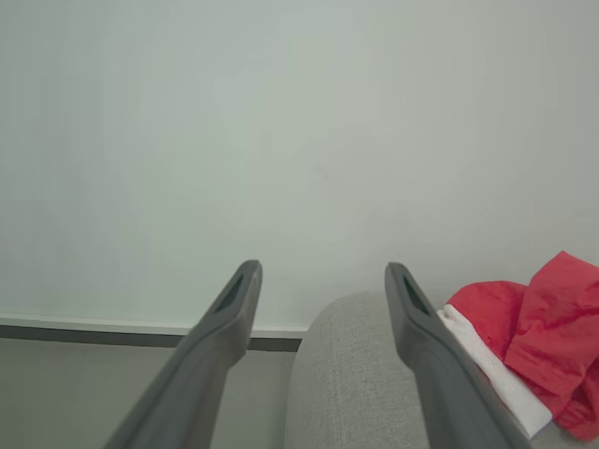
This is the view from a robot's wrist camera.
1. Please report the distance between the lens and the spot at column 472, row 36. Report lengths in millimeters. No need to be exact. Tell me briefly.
The range from the camera to the spot at column 472, row 36 is 486 mm.
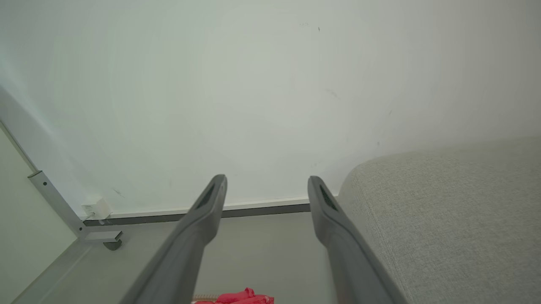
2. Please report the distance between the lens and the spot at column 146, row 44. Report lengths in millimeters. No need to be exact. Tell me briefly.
The range from the camera to the spot at column 146, row 44 is 572 mm.
